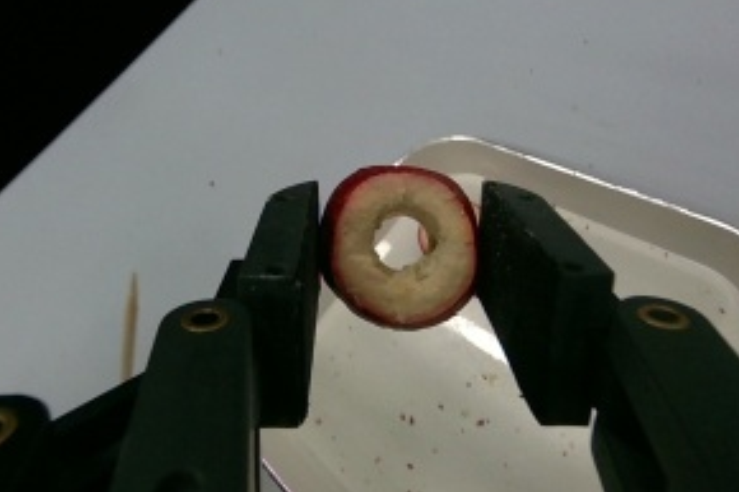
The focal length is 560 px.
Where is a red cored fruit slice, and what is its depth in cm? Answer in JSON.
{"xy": [403, 299], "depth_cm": 8.1}
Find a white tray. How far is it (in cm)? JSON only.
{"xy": [419, 426], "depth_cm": 19.1}
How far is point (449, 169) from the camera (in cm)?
24.8
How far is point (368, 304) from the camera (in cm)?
8.2
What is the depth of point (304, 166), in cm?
30.4
